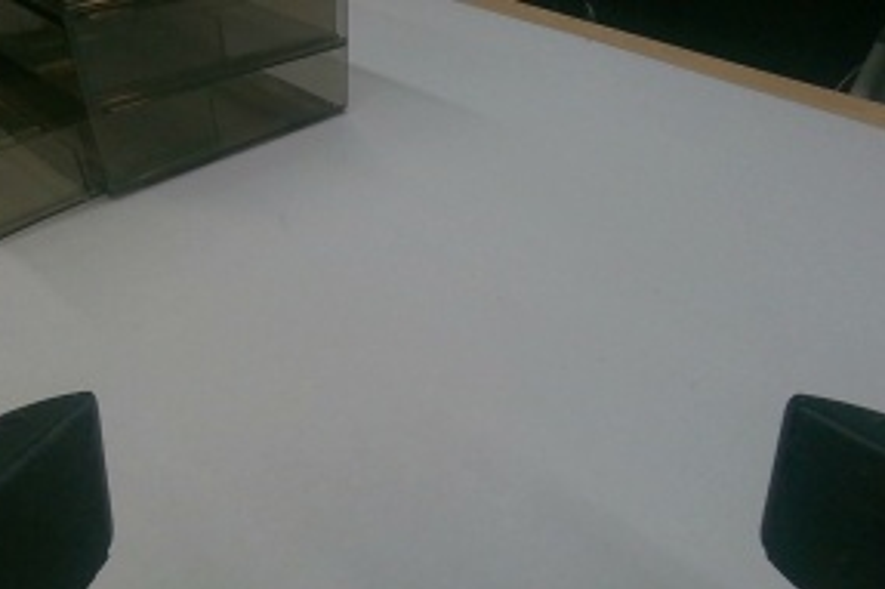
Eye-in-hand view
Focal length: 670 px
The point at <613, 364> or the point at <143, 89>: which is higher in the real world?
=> the point at <143, 89>
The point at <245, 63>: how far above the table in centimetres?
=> 4 cm
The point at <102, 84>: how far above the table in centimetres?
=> 5 cm
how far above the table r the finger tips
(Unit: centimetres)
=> 6 cm
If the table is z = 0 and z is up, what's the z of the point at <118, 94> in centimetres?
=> 4 cm
